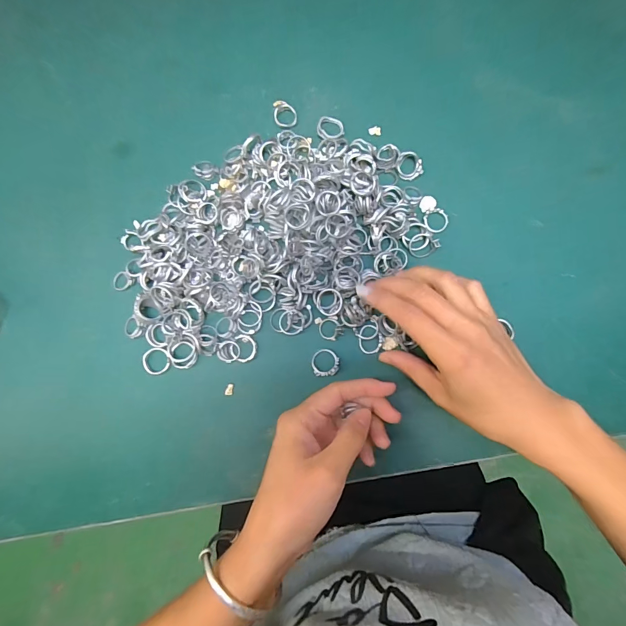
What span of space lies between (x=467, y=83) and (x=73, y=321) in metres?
0.397

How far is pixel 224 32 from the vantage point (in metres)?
0.338

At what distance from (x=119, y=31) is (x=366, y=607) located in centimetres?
50.4

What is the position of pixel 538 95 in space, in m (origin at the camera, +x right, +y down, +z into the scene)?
(0.195, -0.188, 0.319)

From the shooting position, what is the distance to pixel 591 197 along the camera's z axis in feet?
1.003

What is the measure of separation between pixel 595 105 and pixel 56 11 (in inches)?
19.43

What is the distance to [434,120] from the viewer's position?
0.319m

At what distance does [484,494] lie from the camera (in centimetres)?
42.2

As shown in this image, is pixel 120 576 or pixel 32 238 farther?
pixel 120 576

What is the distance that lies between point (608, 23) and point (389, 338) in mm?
344

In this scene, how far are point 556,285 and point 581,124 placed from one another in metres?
0.140

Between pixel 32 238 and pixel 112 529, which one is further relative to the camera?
pixel 112 529

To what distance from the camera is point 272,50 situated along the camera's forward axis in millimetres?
336

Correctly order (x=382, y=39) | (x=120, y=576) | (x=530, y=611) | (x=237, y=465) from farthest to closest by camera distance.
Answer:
1. (x=120, y=576)
2. (x=382, y=39)
3. (x=237, y=465)
4. (x=530, y=611)

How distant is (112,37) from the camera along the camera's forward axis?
1.114 ft

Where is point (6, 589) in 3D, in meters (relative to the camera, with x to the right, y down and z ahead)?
(-0.801, 0.723, 0.967)

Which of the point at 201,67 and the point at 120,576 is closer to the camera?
the point at 201,67

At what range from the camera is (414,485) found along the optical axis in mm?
428

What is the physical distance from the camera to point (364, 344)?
0.980ft

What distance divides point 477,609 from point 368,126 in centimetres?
35.1

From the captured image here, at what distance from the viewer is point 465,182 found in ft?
1.027

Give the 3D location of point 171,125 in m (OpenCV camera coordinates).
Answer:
(-0.126, -0.167, 0.329)

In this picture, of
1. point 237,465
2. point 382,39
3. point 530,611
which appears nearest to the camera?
point 530,611
